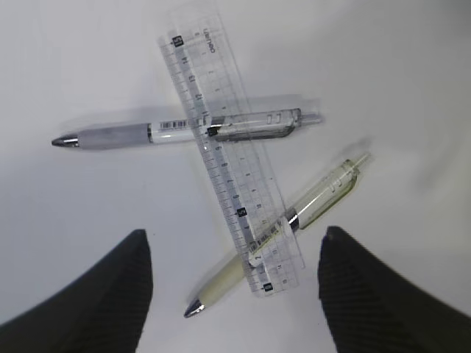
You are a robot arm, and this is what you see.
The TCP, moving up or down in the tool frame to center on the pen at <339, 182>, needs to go 2.3 cm down.
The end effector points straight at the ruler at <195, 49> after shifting 1.9 cm to the left and 4.7 cm up.
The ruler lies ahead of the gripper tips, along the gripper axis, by 10.8 cm.
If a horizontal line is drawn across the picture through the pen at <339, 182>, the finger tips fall below it.
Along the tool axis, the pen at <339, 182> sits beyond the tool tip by 8.4 cm.
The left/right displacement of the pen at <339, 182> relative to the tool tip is 6.3 cm to the right.
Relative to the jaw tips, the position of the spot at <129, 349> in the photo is lower.
